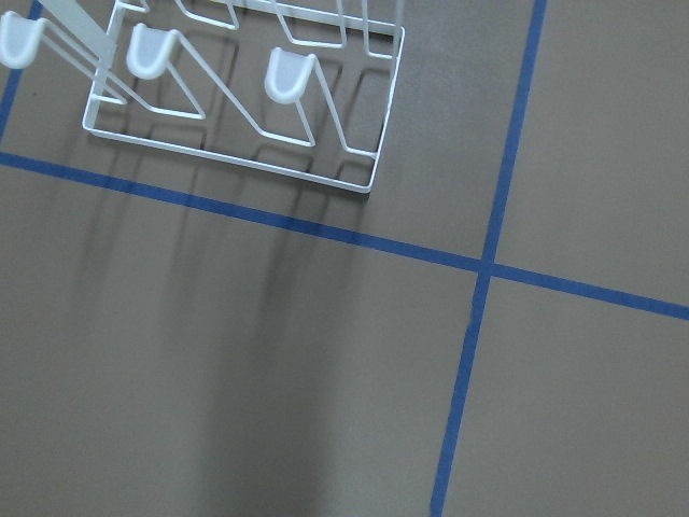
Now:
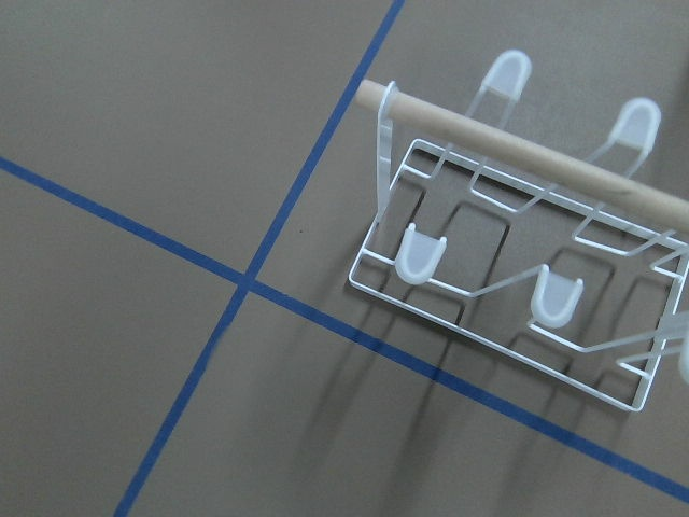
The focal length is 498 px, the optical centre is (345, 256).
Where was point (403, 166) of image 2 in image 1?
[118, 4]
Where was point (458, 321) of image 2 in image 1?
[202, 146]
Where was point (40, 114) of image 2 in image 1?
out of view
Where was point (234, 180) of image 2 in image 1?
out of view
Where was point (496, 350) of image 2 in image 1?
[241, 165]
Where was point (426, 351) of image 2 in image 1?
[177, 182]
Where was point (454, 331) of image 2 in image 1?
[199, 156]
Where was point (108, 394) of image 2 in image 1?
out of view
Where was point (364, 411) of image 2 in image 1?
[127, 250]
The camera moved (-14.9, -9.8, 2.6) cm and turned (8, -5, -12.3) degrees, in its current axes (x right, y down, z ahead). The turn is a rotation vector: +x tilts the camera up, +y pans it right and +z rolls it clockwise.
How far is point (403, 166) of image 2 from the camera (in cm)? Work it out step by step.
Match in image 1: (118, 4)
Lens distortion: small
Corrected for the turn = (118, 4) rotated by (-8, 5, 12.3) degrees = (226, 58)
Shift in x = 226 - 403 = -177 px
Pixels from centre = 226 - 345 = -119 px
Depth = (focal length * move right - pixels from centre * move ahead) / shift = (498 * (-14.9) - (-119) * 2.6) / (-177) = (-7420.2 - (-309.4)) / (-177) = -7110.8 / (-177) = 40.2 cm
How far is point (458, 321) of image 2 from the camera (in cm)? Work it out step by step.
Match in image 1: (202, 146)
Lens distortion: small
Corrected for the turn = (202, 146) rotated by (-8, 5, 12.3) degrees = (269, 196)
Shift in x = 269 - 458 = -189 px
Pixels from centre = 269 - 345 = -76 px
Depth = (focal length * move right - pixels from centre * move ahead) / shift = (498 * (-14.9) - (-76) * 2.6) / (-189) = (-7420.2 - (-197.6)) / (-189) = -7222.6 / (-189) = 38.2 cm
